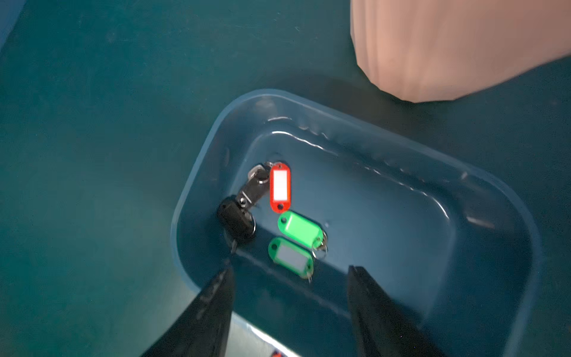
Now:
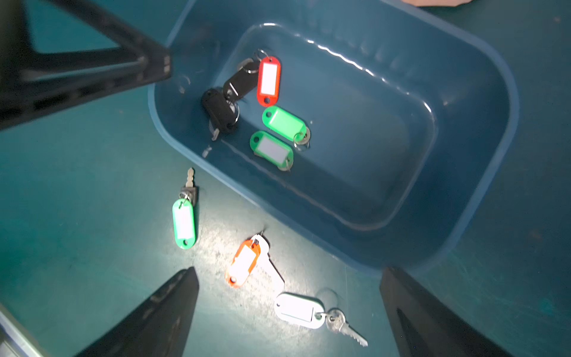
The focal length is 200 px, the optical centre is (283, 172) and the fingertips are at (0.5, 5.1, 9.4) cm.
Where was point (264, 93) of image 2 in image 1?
[277, 200]
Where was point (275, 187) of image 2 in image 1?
[298, 300]
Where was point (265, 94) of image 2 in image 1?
[278, 201]
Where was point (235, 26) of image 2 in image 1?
[244, 134]
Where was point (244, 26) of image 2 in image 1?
[253, 134]
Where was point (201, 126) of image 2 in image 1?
[218, 240]
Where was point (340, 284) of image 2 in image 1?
out of view
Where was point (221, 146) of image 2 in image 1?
[240, 259]
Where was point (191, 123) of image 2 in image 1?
[207, 240]
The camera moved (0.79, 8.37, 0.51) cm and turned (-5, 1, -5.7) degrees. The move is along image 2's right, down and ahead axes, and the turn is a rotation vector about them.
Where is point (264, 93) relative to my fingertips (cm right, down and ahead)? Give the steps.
In image 1: (277, 200)
Lens distortion: small, but non-square pixels can throw off triangulation
Depth by eye: about 20.5 cm
Right of the camera: about -2.0 cm
Down from the camera: about -7.5 cm
Offset = (right, down, depth) - fingertips = (-2.0, -7.5, 20.5) - (0.5, 5.1, 9.4) = (-2.5, -12.6, 11.1) cm
Between the fingers? no
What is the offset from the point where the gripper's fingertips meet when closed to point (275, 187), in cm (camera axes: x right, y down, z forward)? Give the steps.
In image 1: (298, 300)
Lens distortion: small, but non-square pixels can throw off triangulation
Depth by eye: about 19.8 cm
Right of the camera = (x - centre x) * depth / focal length = (275 - 283) * 19.8 / 200 = -0.8 cm
Down from the camera = (y - centre y) * depth / focal length = (187 - 172) * 19.8 / 200 = 1.5 cm
Offset = (right, down, depth) - fingertips = (-0.8, 1.5, 19.8) - (0.5, 5.1, 9.4) = (-1.3, -3.6, 10.4) cm
Between the fingers? no
